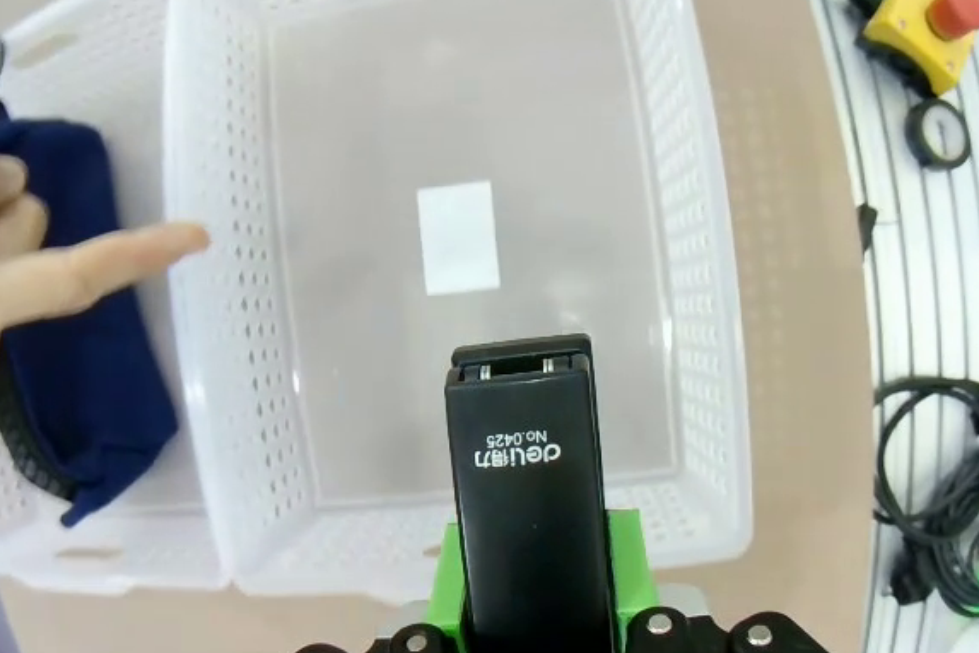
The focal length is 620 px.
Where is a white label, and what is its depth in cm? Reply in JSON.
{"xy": [453, 214], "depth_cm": 28.7}
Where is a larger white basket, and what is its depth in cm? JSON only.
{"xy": [335, 94], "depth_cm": 28.4}
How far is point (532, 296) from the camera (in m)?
0.29
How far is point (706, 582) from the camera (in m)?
0.30
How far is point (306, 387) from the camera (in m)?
0.30
